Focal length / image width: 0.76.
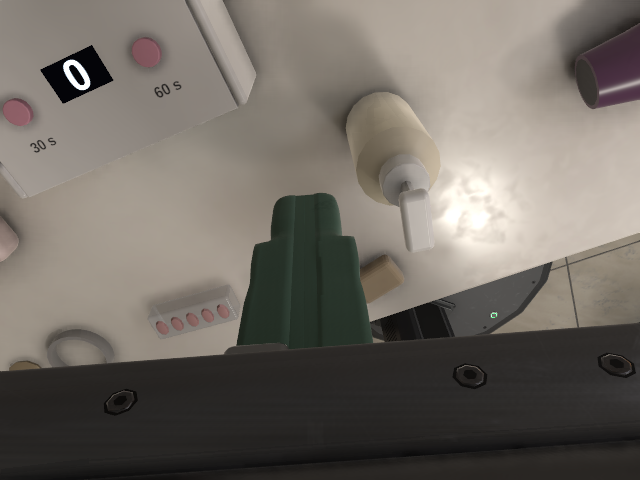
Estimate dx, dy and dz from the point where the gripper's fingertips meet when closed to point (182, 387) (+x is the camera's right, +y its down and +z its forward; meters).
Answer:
(-0.016, 0.028, -0.091)

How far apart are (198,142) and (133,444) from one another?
39.7 centimetres

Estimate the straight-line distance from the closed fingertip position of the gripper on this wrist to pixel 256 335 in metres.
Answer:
0.069

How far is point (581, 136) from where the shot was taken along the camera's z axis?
1.456ft

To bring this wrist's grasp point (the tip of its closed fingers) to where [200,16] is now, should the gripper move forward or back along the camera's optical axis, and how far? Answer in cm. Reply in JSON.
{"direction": "forward", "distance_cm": 14.3}

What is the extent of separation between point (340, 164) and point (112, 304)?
0.940ft

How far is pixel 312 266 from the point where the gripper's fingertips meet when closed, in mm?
44

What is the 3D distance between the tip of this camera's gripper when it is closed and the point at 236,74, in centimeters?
20.3

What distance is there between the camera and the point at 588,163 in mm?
458

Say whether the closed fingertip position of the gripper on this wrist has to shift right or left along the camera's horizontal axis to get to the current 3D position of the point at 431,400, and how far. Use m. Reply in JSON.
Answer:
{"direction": "right", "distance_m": 0.019}

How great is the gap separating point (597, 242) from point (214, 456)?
1.747 ft

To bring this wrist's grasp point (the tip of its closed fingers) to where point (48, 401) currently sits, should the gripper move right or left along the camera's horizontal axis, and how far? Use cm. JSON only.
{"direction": "left", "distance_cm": 3.6}

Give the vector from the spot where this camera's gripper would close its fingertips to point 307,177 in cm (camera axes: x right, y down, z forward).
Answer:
(-0.7, -5.2, 29.2)

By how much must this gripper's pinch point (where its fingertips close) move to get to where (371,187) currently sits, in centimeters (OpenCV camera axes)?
(4.0, -3.1, 18.2)

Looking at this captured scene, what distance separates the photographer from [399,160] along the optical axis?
31.7 centimetres

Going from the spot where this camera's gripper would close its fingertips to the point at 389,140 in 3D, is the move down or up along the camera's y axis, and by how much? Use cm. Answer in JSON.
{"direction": "up", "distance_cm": 6.1}

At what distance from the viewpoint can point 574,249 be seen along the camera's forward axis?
0.506 m

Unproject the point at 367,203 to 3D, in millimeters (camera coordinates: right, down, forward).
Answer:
(46, -35, 471)

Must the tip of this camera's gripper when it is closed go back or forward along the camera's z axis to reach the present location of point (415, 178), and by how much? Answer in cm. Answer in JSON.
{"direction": "forward", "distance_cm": 15.3}

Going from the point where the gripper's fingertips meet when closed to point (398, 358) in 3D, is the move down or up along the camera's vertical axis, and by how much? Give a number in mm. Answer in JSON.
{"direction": "down", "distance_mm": 24}
